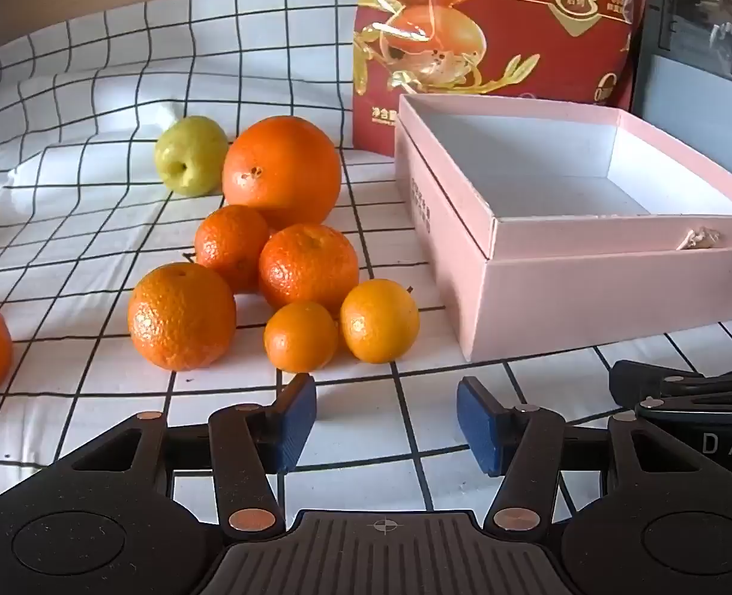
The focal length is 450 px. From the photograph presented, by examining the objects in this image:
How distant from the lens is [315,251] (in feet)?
0.626

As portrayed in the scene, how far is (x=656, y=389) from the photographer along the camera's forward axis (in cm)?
13.9

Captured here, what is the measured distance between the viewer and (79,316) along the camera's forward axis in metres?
0.210

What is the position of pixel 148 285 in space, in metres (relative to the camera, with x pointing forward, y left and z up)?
(0.166, 0.088, 0.004)

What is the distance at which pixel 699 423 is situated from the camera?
0.311 ft

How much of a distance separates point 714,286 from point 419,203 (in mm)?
170

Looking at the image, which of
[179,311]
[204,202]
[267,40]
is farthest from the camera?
[267,40]

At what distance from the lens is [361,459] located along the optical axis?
0.150 m

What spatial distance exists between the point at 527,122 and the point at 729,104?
17.6 cm

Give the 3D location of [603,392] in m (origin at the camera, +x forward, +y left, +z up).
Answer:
(0.167, -0.100, -0.041)

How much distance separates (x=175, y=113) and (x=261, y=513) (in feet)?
1.180

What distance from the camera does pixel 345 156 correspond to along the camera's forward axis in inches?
14.99

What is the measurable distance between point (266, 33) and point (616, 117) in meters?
0.327

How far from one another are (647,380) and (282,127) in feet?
0.702

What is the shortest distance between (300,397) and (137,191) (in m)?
0.301

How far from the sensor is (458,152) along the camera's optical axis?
32.4 centimetres

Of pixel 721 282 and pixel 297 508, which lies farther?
pixel 721 282

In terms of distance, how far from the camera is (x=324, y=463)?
148 mm

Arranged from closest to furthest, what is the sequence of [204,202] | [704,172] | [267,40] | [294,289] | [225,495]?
[225,495]
[294,289]
[704,172]
[204,202]
[267,40]

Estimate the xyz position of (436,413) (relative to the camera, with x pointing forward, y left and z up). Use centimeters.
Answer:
(16.5, -2.6, -4.4)

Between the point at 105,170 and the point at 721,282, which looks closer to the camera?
the point at 721,282

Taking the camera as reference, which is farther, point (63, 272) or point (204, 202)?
point (204, 202)

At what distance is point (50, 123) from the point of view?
332mm
